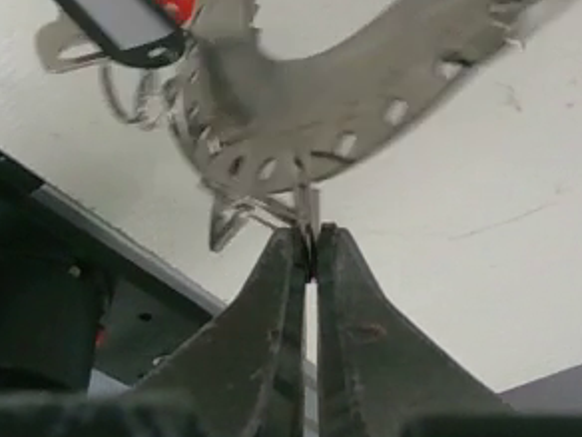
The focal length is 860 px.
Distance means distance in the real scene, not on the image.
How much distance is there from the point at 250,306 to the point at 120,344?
0.330 meters

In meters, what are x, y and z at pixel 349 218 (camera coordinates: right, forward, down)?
(0.025, 0.361, -0.001)

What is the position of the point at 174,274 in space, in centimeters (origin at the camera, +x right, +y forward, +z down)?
(-5.2, 39.6, 2.4)

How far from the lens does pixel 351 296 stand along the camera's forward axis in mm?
107

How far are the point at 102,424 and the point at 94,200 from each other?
326 mm

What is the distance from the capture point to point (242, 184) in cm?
15.0

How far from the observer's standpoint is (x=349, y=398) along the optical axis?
7.8cm

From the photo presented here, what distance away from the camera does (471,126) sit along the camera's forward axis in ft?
1.049

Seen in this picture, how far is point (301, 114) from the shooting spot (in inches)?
6.00

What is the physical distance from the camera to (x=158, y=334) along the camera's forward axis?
420mm

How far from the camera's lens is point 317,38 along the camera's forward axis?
0.287 metres

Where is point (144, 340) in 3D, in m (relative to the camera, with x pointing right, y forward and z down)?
(-0.070, 0.423, 0.057)

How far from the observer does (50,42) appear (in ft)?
0.944

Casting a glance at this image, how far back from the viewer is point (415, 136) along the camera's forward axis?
0.324 metres
